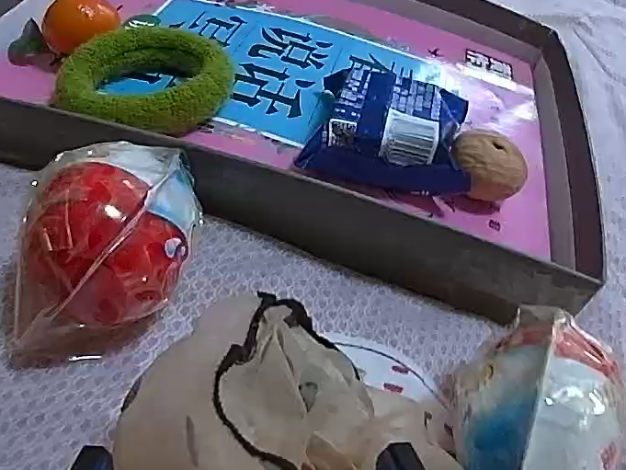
(1) Would a camera move just long enough to touch the bagged red ball be too short to touch the small orange @ (74, 18)?
Solution: Yes
(2) Suppose a cable pulls the small orange @ (74, 18) and the bagged red ball toward the lens at the same speed. Does the small orange @ (74, 18) arrive first?
Solution: No
(3) Suppose the lens faces south horizontally: is the bagged red ball more to the east or west of the image centre?
Solution: East
(4) Suppose the lens faces north horizontally: is the bagged red ball more to the east or west of the image centre?
Solution: West
